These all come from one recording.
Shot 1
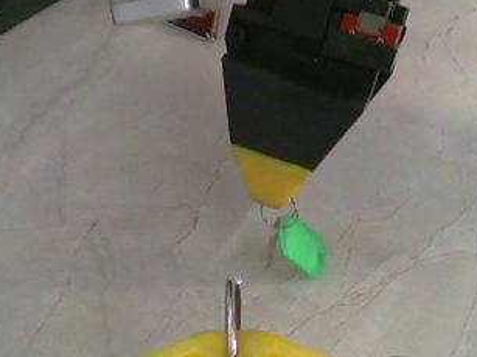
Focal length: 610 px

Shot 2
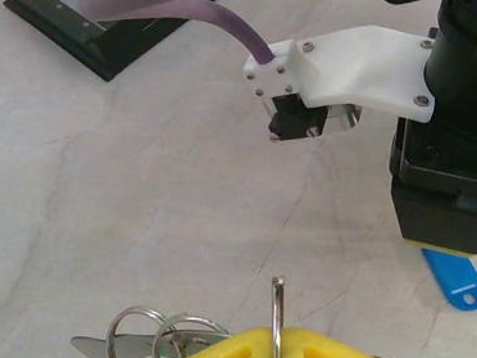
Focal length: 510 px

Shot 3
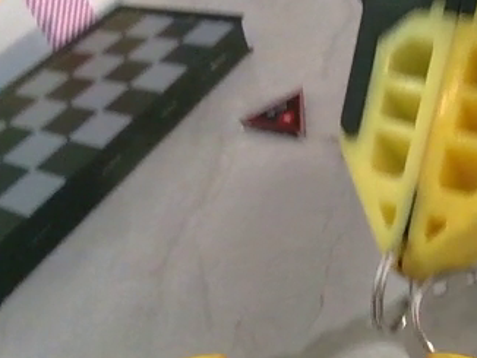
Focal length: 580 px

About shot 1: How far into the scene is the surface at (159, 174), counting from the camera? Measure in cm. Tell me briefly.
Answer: The surface at (159, 174) sits about 35.3 centimetres away.
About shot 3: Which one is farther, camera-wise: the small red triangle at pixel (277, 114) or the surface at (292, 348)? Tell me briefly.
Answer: Looks like the small red triangle at pixel (277, 114).
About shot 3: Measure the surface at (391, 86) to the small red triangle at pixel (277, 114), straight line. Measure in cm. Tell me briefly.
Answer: The distance is about 37.5 centimetres.
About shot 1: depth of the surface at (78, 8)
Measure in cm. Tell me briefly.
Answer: The surface at (78, 8) sits about 46.6 centimetres away.
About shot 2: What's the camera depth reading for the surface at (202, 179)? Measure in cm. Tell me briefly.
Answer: The camera is 34.2 centimetres from the surface at (202, 179).
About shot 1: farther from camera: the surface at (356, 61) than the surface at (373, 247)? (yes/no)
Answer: No.
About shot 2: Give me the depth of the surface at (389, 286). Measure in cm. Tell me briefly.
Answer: It's roughly 27.6 centimetres from the lens.
